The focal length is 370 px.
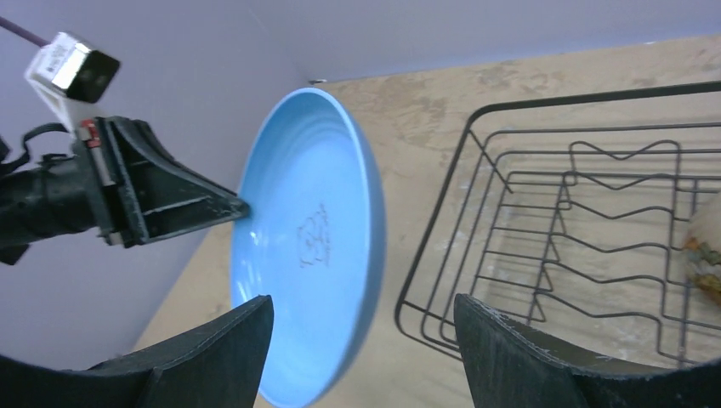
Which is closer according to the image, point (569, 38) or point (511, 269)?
point (511, 269)

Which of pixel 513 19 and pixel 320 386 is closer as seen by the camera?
pixel 320 386

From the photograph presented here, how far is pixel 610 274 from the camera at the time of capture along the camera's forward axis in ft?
1.131

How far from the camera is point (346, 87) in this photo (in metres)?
0.803

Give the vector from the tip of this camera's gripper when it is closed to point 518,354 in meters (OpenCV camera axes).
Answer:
(0.037, -0.002, -0.062)

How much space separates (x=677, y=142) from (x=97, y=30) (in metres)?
0.849

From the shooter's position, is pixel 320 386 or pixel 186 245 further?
pixel 186 245

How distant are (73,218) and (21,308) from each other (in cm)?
49.5

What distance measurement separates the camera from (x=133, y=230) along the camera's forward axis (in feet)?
0.929

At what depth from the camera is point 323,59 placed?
0.831 metres

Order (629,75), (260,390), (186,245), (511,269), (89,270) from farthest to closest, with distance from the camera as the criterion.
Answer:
1. (186,245)
2. (89,270)
3. (629,75)
4. (511,269)
5. (260,390)

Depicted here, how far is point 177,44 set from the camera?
0.711 meters

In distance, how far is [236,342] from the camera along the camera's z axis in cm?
10.2

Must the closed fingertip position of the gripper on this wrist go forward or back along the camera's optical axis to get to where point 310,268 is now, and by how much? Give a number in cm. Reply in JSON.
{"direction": "forward", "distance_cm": 10.8}

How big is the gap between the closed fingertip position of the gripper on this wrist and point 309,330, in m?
0.106

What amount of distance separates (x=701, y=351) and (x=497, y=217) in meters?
0.214

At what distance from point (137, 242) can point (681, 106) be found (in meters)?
0.548

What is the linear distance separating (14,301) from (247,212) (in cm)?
57.1

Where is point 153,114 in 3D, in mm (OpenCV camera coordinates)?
(-409, -181, 700)

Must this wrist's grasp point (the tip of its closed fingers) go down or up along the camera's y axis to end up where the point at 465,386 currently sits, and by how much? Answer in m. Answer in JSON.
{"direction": "down", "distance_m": 0.139}

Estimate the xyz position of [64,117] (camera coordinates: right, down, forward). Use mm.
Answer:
(-223, -67, 268)

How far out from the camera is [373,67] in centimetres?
77.0

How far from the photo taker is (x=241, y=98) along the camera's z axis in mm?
820

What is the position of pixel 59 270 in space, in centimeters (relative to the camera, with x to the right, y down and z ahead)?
(-53.3, 10.7, 63.0)

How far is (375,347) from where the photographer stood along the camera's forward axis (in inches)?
17.21

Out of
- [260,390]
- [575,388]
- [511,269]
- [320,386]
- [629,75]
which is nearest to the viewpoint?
[575,388]

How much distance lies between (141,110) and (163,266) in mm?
311
